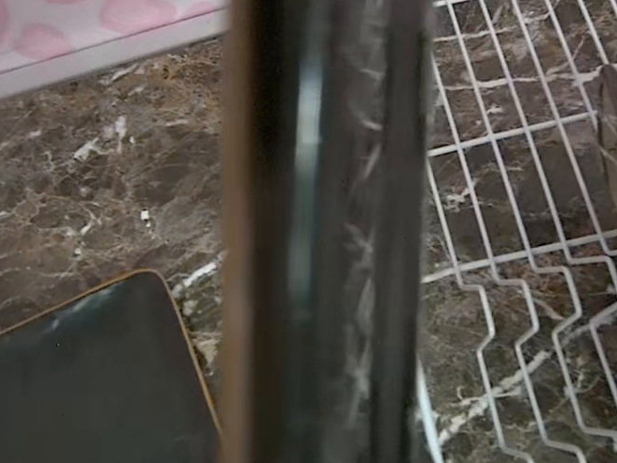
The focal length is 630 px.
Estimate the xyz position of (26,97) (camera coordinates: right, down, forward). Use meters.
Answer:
(-0.214, -0.099, 0.491)

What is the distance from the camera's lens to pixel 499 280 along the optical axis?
433mm

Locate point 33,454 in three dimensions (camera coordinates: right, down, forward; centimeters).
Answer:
(-16.2, 11.9, 41.5)

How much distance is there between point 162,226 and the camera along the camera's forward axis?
1.508ft

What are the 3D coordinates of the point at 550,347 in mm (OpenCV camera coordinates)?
(162, 70, 427)

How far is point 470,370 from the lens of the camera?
427 millimetres

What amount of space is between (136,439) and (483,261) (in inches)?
9.54

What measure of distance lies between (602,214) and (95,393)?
35.7 centimetres

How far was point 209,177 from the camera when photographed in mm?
467

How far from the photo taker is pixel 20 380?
0.426 meters

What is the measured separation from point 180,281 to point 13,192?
5.51 inches

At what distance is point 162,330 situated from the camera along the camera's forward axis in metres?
0.436

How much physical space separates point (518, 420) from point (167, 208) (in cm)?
27.1

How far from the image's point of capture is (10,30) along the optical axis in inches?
18.71

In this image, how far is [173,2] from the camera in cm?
49.6

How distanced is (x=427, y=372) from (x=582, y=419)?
0.331ft

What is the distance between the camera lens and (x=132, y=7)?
0.490 m

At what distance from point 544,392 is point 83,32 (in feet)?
1.383
